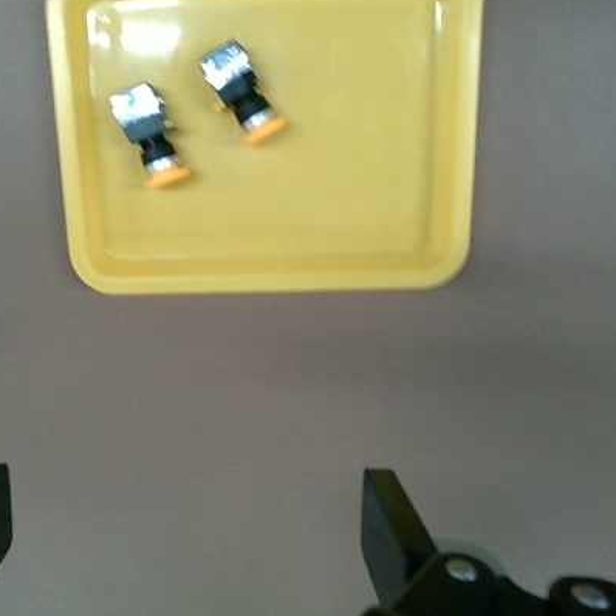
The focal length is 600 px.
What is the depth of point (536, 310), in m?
0.524
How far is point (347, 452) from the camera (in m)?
0.563
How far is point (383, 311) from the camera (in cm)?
53.1
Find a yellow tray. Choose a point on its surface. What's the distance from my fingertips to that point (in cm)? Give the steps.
Where the fingertips would meet: at (192, 482), depth ~ 16.4 cm
Yellow tray: at (359, 36), depth ~ 47.9 cm
Ahead = object depth - fingertip depth = 47.9 - 16.4 = 31.5 cm
Right of the fingertips ~ 11.4 cm
Down from the fingertips ~ -24.3 cm
Total distance = sqrt(ahead**2 + right**2 + down**2) = sqrt(31.5**2 + 11.4**2 + (-24.3)**2) = 41.4 cm
